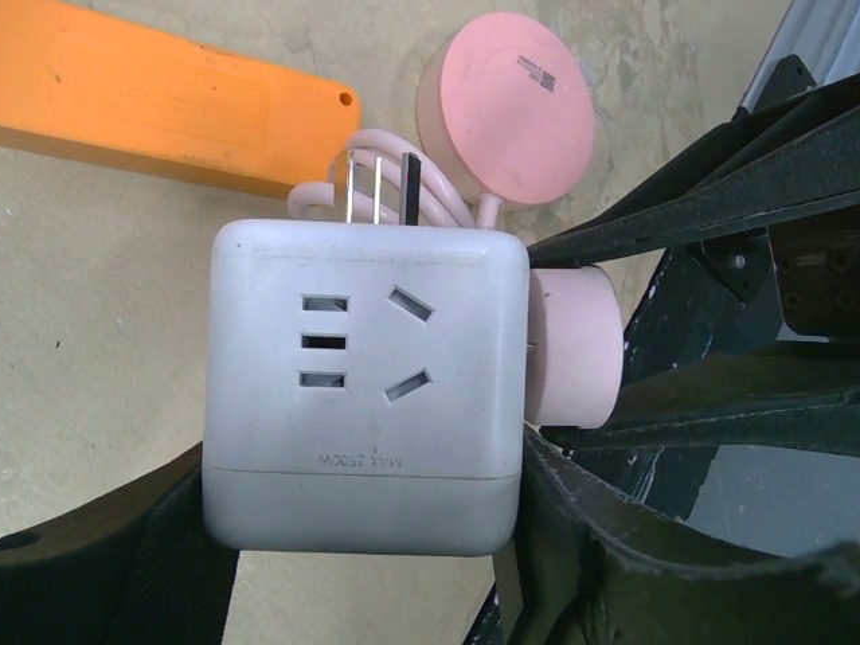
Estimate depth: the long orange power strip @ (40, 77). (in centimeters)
20.3 cm

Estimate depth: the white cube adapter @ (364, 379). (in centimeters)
9.6 cm

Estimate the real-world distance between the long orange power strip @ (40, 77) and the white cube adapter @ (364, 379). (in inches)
7.5 in

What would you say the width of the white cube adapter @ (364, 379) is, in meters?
0.053 m

